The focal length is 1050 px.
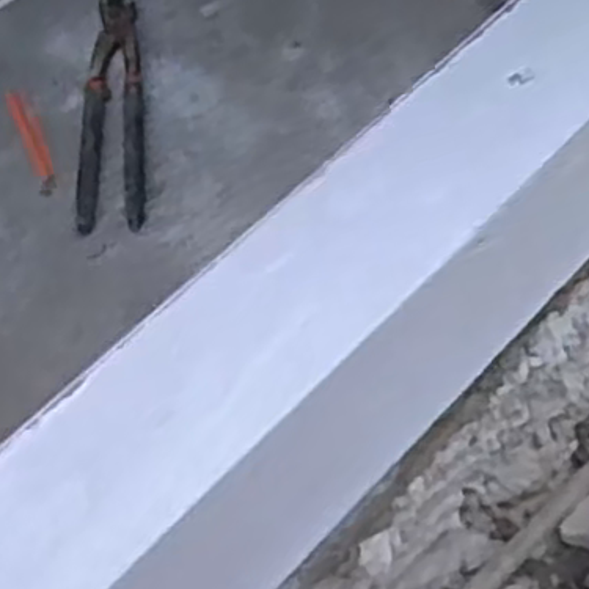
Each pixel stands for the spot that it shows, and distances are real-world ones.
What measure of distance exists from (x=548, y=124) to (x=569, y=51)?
0.153 feet

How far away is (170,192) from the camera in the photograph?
74.8 centimetres

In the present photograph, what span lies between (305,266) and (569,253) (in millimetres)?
246

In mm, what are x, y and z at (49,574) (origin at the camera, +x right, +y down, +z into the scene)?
(-92, 105, 395)

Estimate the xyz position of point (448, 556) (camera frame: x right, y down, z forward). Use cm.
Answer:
(12.3, 21.0, 83.1)

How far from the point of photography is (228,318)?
17.27 inches

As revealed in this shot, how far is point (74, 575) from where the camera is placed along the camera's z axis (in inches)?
15.58

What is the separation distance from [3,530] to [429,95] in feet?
0.911

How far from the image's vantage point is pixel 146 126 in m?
0.777

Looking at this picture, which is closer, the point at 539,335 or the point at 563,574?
the point at 539,335

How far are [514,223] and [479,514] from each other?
405mm

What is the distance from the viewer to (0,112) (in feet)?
2.563

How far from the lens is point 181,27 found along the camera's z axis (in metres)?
0.830

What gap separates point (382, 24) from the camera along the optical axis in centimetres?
80.8

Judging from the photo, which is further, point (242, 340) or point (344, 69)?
point (344, 69)

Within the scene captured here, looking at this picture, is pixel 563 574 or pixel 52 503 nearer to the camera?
pixel 52 503

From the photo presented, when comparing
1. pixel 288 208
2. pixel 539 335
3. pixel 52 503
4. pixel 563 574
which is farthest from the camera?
pixel 563 574

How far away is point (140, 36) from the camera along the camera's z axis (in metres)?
0.827

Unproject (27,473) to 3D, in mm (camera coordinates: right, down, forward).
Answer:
(-105, 70, 414)

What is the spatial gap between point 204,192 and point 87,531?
38.4cm

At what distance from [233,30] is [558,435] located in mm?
426

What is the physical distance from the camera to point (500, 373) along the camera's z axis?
2.216 feet

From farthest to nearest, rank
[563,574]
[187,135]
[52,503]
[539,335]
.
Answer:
[563,574] → [187,135] → [539,335] → [52,503]
